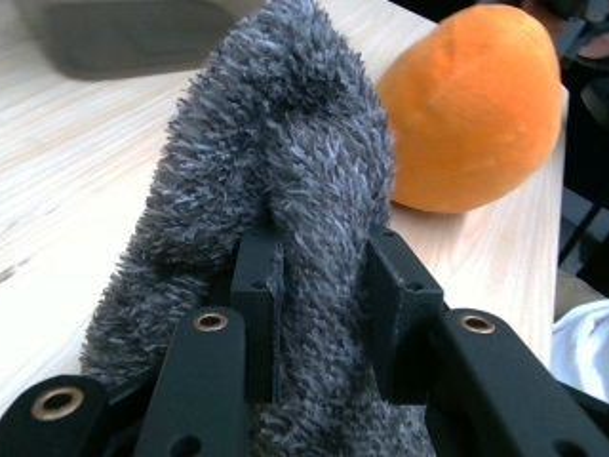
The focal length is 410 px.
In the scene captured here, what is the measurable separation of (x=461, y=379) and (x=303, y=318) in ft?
0.117

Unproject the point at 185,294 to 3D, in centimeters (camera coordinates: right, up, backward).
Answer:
(-2.9, -1.6, -9.9)

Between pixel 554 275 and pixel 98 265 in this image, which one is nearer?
pixel 98 265

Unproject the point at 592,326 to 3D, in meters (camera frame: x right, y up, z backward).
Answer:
(0.260, -0.089, -0.387)

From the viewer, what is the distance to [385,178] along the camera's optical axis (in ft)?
0.344

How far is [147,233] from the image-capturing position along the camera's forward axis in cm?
9.8

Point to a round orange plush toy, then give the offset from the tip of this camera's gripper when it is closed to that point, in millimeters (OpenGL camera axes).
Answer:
[474, 105], offset (85, 72, -107)

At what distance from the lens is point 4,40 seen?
30.0 cm

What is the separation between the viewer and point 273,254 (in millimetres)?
88

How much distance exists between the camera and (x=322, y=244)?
9.2cm

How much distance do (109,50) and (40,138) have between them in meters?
0.112

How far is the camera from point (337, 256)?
0.301 feet

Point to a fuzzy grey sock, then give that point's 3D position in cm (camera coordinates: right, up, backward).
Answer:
(278,200), at (-0.6, 0.6, -9.6)

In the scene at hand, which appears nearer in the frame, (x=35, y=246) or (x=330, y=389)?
(x=330, y=389)

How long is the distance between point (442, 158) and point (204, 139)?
17.7 cm

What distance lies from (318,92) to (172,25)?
341mm

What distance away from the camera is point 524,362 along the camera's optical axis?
2.44 inches

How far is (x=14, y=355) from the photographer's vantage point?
16.7 cm

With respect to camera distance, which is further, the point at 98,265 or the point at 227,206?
the point at 98,265
